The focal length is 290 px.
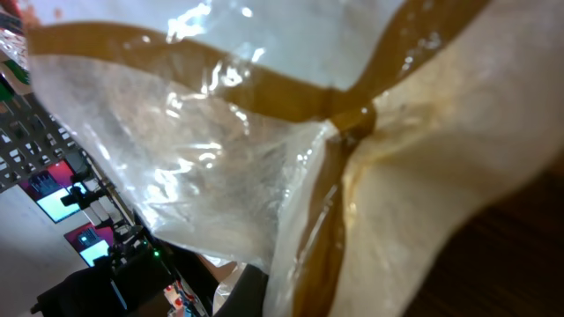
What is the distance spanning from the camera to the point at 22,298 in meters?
2.649

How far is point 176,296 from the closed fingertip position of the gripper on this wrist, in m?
0.378

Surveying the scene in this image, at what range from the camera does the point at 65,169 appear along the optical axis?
2.490 meters

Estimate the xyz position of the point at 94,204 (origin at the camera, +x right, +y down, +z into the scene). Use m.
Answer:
(-1.590, 0.408, 2.441)

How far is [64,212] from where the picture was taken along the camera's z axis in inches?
101.07

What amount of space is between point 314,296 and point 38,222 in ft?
11.193

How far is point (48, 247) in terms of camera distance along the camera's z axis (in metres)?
2.655

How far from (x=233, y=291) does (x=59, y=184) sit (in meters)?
3.123

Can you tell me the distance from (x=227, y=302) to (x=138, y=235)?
41.2 cm

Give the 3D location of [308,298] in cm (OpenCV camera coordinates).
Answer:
(0.6, 3.0, 6.2)

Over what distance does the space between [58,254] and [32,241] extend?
0.242 m

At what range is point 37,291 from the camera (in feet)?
8.833

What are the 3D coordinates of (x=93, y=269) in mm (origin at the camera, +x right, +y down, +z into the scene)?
(-235, 143, 359)

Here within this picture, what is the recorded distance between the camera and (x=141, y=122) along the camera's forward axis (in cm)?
14.3

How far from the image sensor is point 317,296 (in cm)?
6.2

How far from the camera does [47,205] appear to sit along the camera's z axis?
8.276 ft

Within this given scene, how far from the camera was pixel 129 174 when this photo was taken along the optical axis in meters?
0.136

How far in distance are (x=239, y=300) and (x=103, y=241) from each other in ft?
10.471

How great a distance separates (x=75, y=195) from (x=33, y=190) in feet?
1.760
